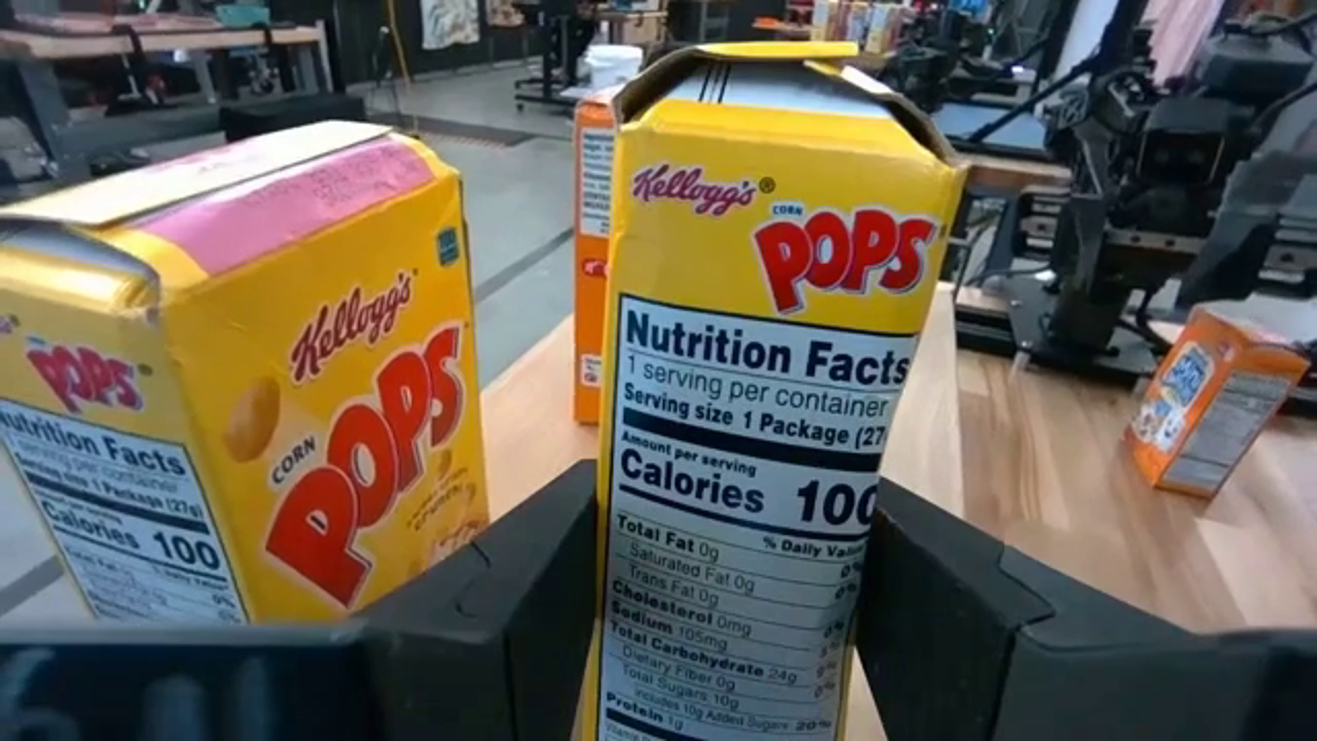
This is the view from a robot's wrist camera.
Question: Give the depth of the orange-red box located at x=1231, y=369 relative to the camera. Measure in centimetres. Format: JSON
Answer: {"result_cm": 44.5}

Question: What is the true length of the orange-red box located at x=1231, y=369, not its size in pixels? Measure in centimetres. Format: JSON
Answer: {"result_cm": 12.9}

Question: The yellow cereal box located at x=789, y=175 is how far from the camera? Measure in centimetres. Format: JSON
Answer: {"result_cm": 6.9}

